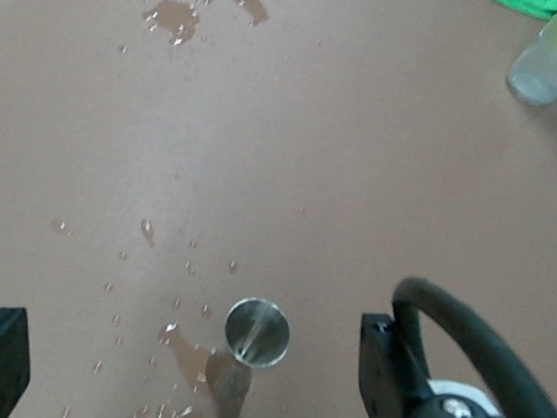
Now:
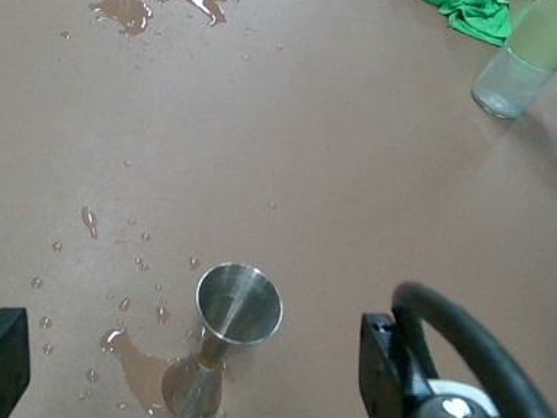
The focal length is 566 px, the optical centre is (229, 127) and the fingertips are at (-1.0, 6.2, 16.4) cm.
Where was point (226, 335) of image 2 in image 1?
[245, 356]
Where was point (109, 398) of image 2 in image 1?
[165, 379]
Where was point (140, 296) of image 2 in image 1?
[188, 296]
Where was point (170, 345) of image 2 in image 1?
[213, 338]
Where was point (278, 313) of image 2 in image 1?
[287, 340]
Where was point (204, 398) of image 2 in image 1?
[237, 382]
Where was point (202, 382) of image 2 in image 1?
[234, 373]
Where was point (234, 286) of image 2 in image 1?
[255, 312]
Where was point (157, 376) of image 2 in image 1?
[202, 362]
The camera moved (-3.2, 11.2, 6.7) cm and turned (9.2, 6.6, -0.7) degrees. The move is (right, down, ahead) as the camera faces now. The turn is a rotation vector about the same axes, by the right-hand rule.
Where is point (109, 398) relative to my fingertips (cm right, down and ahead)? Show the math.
Same point in image 1: (165, 379)
Lens distortion: small
Without the rotation = (165, 379) rotated by (-9.2, -6.6, 0.7) degrees = (84, 503)
Shift in y = 503 - 398 = 105 px
Pixels from centre = 503 - 127 = 376 px
Depth = (focal length * move down - pixels from centre * move ahead) / shift = (566 * 11.2 - 376 * 6.7) / 105 = (6339.2 - 2519.2) / 105 = 3820 / 105 = 36.4 cm
Right of the camera: about -7.8 cm
Down from the camera: about 17.6 cm
Offset = (right, down, depth) - fingertips = (-7.8, 17.6, 36.4) - (-1.0, 6.2, 16.4) = (-6.8, 11.4, 20.0) cm
If I closed now, would that point be between the fingertips? no
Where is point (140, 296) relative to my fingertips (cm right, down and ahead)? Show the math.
Same point in image 1: (188, 296)
Lens distortion: small
Without the rotation = (188, 296) rotated by (-9.2, -6.6, 0.7) degrees = (114, 404)
Shift in y = 404 - 296 = 108 px
Pixels from centre = 404 - 127 = 277 px
Depth = (focal length * move down - pixels from centre * move ahead) / shift = (566 * 11.2 - 277 * 6.7) / 108 = (6339.2 - 1855.9) / 108 = 4483.3 / 108 = 41.5 cm
Right of the camera = (x - centre x) * depth / focal length = (140 - 229) * 41.5 / 566 = -6.5 cm
Down from the camera = (y - centre y) * depth / focal length = (296 - 127) * 41.5 / 566 = 12.4 cm
Offset = (right, down, depth) - fingertips = (-6.5, 12.4, 41.5) - (-1.0, 6.2, 16.4) = (-5.5, 6.2, 25.1) cm
If I closed now, would that point be between the fingertips? no
